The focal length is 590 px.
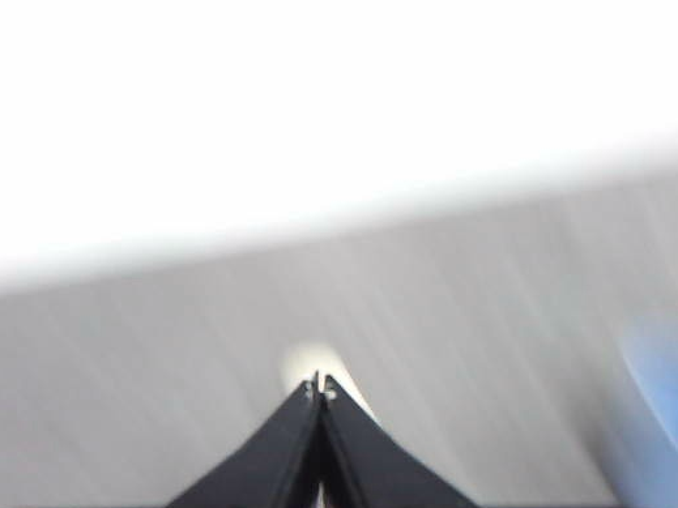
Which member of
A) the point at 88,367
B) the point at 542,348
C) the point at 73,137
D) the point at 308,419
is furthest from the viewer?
the point at 73,137

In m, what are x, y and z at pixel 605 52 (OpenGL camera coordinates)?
(0.374, 0.283, -0.863)

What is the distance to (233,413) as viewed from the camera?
51.3 centimetres

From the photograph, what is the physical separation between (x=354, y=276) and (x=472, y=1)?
0.369 meters

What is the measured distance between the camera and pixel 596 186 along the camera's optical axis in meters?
0.878

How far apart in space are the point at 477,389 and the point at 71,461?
0.353m

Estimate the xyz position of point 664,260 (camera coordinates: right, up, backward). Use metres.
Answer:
(0.391, -0.008, -0.731)

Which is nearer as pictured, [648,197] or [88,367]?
[88,367]

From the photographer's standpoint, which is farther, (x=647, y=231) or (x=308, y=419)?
(x=647, y=231)

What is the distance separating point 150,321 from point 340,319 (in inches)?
7.82

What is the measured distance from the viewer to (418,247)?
745 mm

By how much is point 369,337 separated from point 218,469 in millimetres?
521

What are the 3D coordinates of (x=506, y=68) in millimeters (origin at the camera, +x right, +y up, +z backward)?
(224, 249, -817)

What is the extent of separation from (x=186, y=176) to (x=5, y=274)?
9.28 inches

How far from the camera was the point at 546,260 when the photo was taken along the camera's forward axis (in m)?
0.726

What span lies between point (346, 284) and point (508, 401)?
0.743ft

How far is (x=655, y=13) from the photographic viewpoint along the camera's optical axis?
861 millimetres

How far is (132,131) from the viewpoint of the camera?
2.210 feet

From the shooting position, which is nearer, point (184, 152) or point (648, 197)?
point (184, 152)

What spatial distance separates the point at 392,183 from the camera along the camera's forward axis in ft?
2.771

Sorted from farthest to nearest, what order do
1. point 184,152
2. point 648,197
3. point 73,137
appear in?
1. point 648,197
2. point 184,152
3. point 73,137

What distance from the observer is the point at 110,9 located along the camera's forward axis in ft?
1.985

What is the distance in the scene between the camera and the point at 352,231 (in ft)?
2.524
